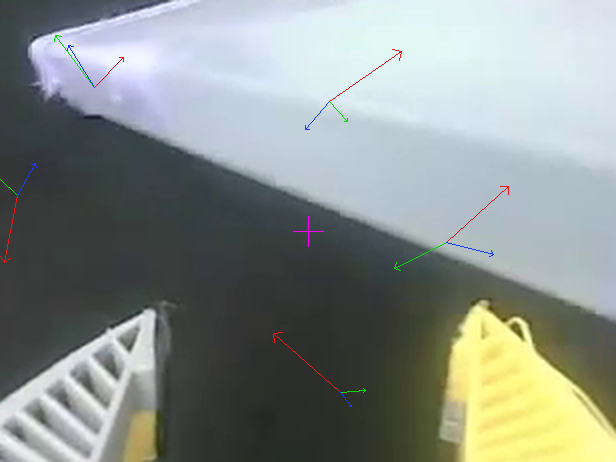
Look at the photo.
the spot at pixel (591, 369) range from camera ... 27 cm.
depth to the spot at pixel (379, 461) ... 25 cm.
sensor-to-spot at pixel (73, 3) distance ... 32 cm.
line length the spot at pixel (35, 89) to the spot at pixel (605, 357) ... 20 cm.
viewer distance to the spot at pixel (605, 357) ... 27 cm.
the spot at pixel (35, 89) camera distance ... 30 cm.
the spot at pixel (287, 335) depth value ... 26 cm.
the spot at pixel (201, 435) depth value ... 24 cm.
